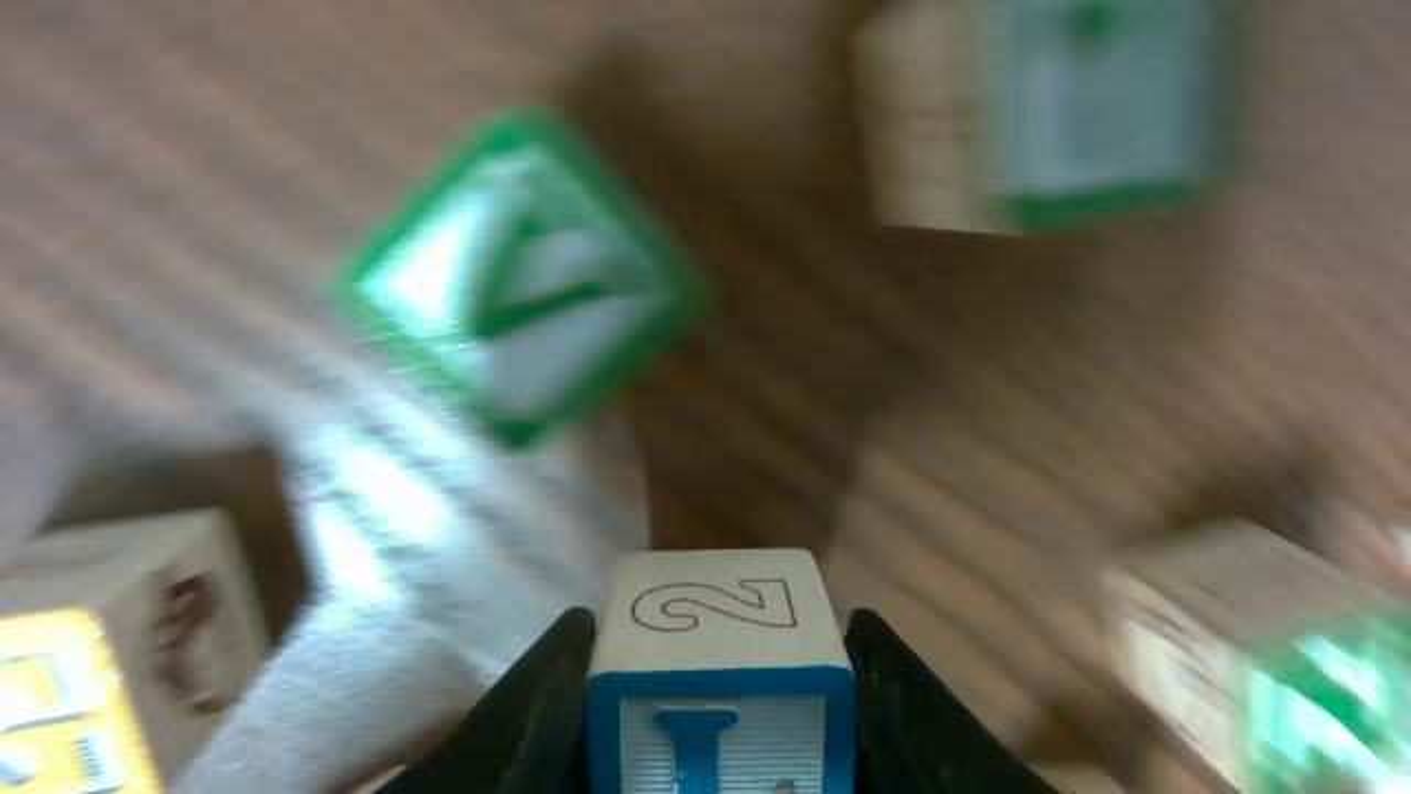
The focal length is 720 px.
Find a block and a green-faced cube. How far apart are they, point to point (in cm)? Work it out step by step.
Block: at (722, 687), depth ≈ 7.4 cm
Green-faced cube: at (521, 290), depth ≈ 8.2 cm
Offset across the image ≈ 4.8 cm
Depth offset = 8.2 - 7.4 = 0.8 cm
Total distance = √(offset across the image² + depth offset²) = √(4.8² + 0.8²) = 4.9 cm
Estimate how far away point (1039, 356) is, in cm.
12.4
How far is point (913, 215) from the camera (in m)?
0.11
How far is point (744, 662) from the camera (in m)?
0.07
